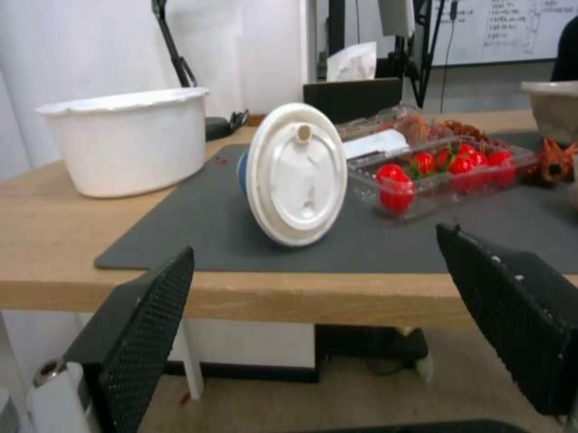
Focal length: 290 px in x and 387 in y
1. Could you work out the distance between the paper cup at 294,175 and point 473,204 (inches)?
around 8 in
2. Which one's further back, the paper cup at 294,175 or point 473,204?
point 473,204
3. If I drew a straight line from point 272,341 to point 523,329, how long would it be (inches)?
around 43 in
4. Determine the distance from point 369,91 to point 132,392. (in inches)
around 28 in
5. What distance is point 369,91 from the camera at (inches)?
around 27 in
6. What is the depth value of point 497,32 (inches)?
around 89 in
